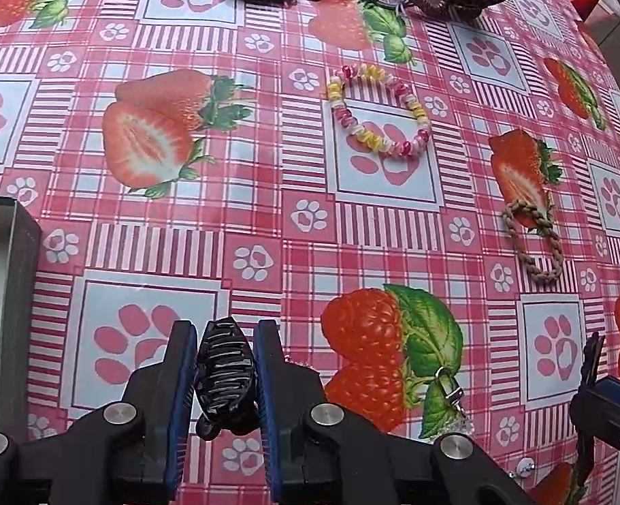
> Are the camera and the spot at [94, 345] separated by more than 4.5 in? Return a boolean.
true
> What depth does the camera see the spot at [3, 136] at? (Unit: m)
That's 0.187 m.
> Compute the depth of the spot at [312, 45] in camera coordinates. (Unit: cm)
It's roughly 26.5 cm from the lens.
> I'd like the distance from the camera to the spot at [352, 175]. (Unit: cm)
Roughly 23.9 cm.
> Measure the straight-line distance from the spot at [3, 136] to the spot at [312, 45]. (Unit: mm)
Around 210 mm.
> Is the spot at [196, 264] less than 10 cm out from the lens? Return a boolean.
false
